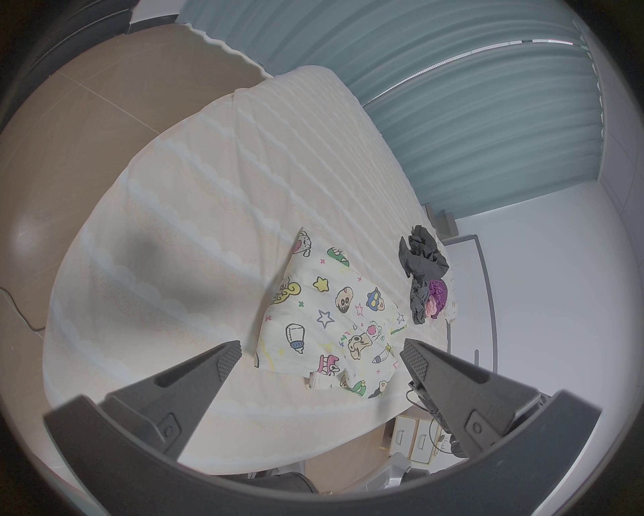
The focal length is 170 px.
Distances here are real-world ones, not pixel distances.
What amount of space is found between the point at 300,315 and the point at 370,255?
0.969 ft

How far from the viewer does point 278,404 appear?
17.7cm

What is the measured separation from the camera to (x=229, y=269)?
186 mm

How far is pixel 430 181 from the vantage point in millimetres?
1484

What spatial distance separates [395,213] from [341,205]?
0.404 metres

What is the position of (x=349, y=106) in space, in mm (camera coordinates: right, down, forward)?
(133, -717, 662)

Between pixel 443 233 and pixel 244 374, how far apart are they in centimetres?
222.7

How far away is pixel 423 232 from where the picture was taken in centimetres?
79.7

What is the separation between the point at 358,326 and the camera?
10.50 inches

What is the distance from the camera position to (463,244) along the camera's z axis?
158.4cm

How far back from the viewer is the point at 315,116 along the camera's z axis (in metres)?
0.408

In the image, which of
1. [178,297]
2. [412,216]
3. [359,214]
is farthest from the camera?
[412,216]

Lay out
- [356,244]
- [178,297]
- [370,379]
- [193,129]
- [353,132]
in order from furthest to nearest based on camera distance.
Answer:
[353,132]
[356,244]
[370,379]
[193,129]
[178,297]

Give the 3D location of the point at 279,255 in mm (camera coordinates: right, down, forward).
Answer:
(-59, -3, 240)

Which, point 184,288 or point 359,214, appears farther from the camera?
point 359,214

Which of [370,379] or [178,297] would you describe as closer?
[178,297]

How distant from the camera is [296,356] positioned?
17.1cm

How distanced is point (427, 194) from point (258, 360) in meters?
2.083

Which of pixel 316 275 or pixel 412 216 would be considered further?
pixel 412 216

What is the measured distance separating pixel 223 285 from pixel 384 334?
1.000ft

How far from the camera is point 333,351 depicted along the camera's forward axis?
0.212 metres

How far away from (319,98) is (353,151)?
0.226 m

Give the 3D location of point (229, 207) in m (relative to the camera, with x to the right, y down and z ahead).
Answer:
(-0.116, -0.063, 0.200)
